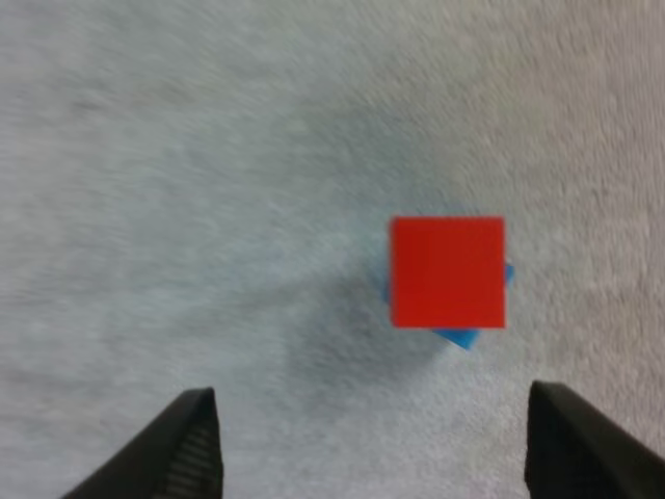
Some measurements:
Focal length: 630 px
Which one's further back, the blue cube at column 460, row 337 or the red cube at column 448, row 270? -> The blue cube, I'd say.
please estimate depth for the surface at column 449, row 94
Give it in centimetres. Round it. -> I'd estimate 29 centimetres.
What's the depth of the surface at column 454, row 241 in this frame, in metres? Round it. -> Depth: 0.22 metres.
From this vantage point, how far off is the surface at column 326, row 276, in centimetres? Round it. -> Approximately 29 centimetres.
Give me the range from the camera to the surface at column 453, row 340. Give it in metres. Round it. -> Around 0.27 metres.
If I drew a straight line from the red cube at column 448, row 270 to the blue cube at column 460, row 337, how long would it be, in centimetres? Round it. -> Somewhere around 5 centimetres.
